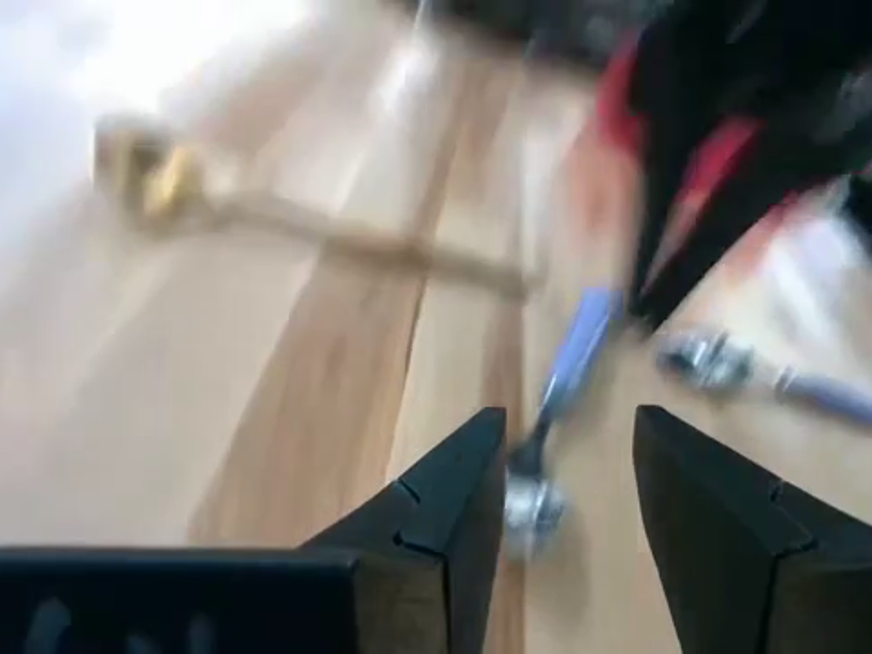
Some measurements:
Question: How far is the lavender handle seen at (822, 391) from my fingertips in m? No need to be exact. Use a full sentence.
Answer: From the end effector fingertips to the lavender handle seen at (822, 391) it is 0.23 meters.

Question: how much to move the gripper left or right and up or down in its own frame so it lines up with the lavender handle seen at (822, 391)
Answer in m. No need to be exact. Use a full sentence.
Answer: In the gripper's own frame, pointing the fingers straight at the lavender handle seen at (822, 391) calls for a shift of 0.14 meters right and 0.07 meters down.

